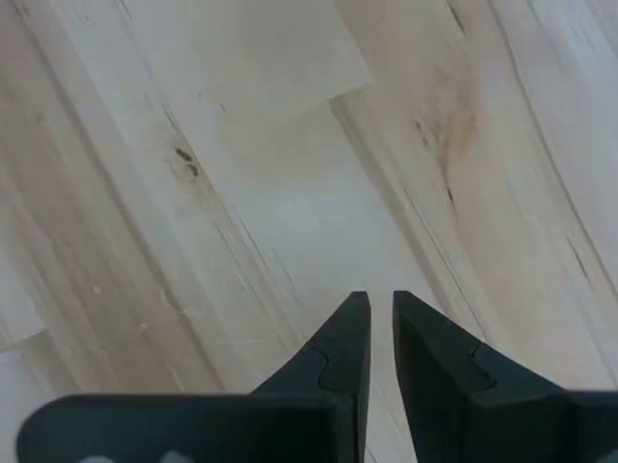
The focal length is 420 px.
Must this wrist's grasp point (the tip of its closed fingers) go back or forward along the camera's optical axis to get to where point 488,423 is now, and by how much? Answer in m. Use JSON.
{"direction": "back", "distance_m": 0.055}

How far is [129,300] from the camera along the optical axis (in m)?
0.131

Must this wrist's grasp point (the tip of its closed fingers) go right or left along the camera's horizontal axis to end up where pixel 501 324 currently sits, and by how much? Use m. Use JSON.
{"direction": "right", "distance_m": 0.053}

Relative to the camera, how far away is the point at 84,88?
13.7 cm

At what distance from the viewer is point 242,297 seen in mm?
136

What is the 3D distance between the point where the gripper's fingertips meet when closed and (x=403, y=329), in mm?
18

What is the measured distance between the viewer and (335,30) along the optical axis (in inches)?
6.03

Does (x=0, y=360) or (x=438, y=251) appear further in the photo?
(x=438, y=251)

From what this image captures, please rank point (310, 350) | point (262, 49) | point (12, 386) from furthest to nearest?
1. point (262, 49)
2. point (12, 386)
3. point (310, 350)

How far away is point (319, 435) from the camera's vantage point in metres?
0.035

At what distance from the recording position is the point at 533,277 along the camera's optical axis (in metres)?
0.154

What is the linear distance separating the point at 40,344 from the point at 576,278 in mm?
186

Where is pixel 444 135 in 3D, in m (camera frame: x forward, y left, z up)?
(0.155, -0.051, 0.036)

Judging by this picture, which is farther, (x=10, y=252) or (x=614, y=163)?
(x=614, y=163)

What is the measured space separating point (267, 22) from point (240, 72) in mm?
22

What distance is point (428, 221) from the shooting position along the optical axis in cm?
15.0

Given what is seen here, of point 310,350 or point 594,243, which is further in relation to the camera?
point 594,243

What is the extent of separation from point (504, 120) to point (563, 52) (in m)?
0.045

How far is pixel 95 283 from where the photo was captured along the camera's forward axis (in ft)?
0.428

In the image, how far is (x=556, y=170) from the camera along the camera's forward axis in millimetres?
161

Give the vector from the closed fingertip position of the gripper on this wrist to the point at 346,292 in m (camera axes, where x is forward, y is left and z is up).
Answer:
(0.034, 0.005, -0.002)

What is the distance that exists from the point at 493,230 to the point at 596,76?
3.44 inches

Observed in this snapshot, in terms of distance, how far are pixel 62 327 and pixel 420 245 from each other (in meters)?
0.117

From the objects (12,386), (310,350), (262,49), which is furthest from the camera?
(262,49)

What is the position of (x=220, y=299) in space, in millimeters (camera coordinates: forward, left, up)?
(135, 28, -22)

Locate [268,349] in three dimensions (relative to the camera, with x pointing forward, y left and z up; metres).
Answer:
(0.136, 0.013, -0.038)
